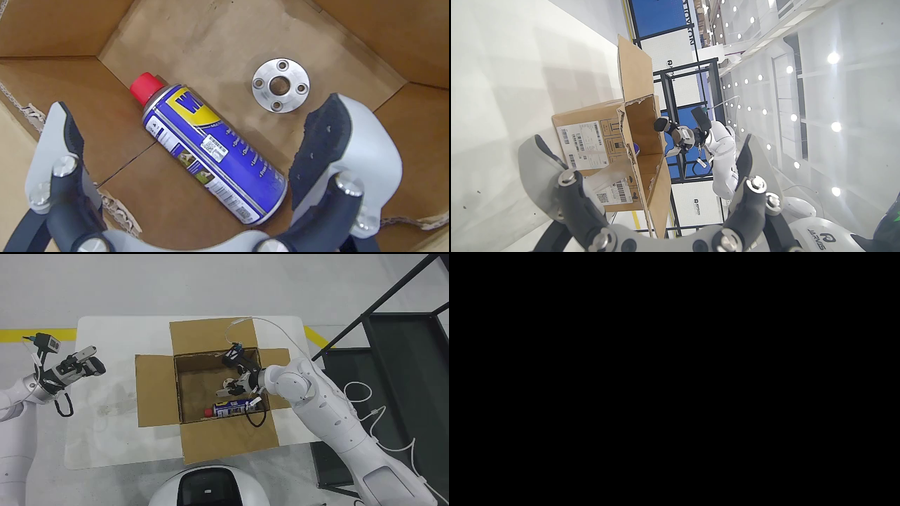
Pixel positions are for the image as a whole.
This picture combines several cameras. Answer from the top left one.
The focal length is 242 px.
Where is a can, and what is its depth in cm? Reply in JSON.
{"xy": [214, 150], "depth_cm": 23.8}
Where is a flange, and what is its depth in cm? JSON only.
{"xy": [281, 85], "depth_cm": 25.0}
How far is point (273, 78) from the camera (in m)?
0.247
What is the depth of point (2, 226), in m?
0.193
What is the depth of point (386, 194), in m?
0.072
